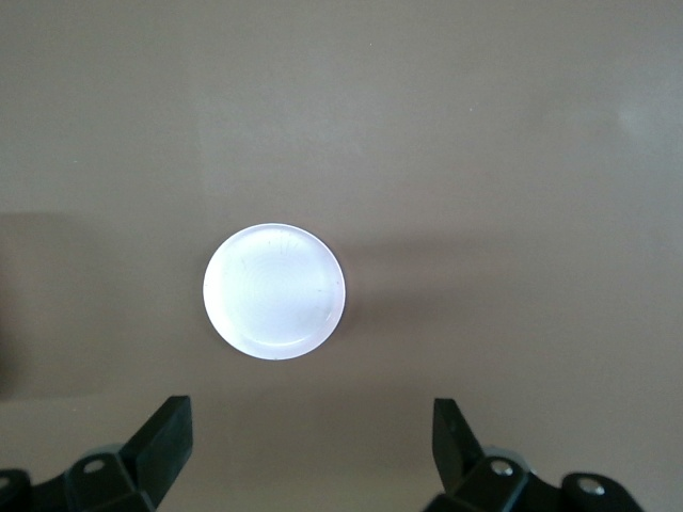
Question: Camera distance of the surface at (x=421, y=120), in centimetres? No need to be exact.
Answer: The depth is 52 centimetres.

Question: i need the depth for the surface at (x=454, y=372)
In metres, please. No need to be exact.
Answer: It's 0.59 metres away.

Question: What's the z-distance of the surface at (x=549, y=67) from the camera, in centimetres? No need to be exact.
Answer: The depth is 52 centimetres.

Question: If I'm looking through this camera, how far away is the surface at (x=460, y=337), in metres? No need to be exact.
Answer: The surface at (x=460, y=337) sits about 0.58 metres away.

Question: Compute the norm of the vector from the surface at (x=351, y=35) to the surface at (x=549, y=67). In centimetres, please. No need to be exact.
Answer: About 25 centimetres.

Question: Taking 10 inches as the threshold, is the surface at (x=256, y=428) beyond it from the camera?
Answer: yes

